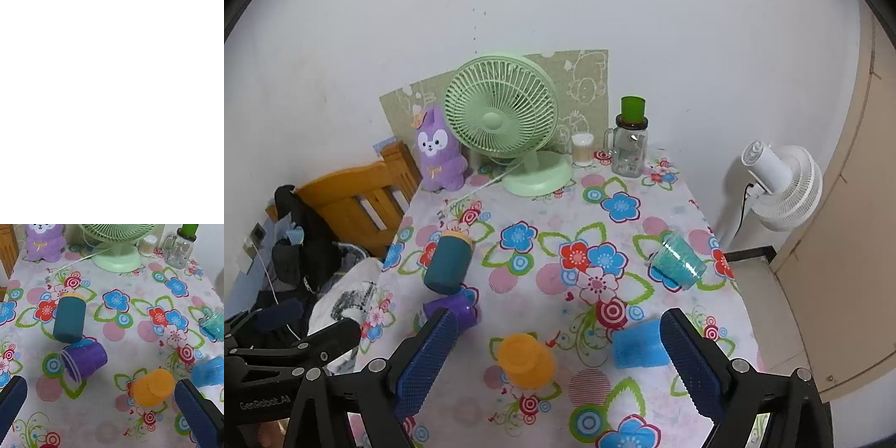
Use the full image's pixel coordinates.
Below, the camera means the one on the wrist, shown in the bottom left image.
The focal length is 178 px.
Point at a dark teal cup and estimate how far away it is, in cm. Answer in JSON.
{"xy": [69, 321], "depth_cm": 37.8}
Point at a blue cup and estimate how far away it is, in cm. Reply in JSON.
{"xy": [211, 370], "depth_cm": 32.6}
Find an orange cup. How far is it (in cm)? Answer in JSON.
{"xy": [153, 386], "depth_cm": 28.1}
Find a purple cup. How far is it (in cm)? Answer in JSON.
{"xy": [85, 360], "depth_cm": 32.0}
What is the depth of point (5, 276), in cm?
68.6
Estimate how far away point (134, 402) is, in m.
0.34
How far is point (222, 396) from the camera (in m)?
0.35
